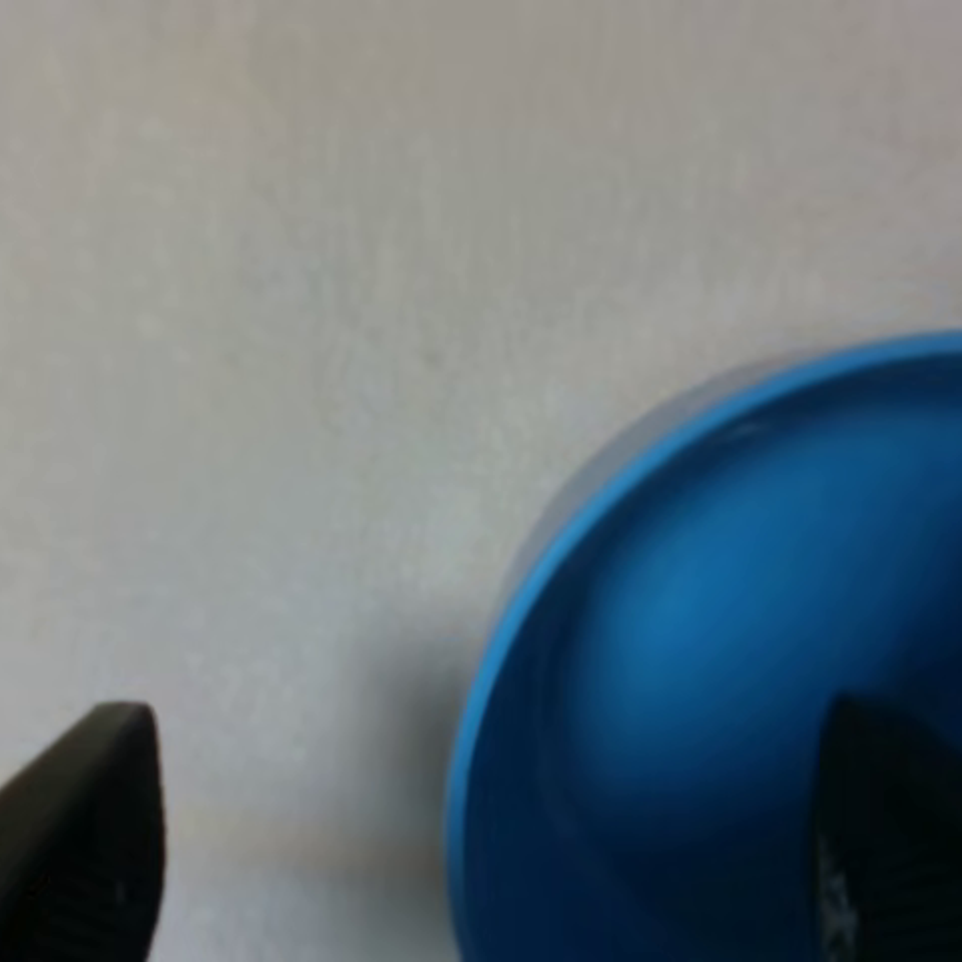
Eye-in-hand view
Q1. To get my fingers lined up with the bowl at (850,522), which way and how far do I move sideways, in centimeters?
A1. Right: 6.1 cm

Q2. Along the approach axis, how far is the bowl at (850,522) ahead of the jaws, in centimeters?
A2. 7.4 cm

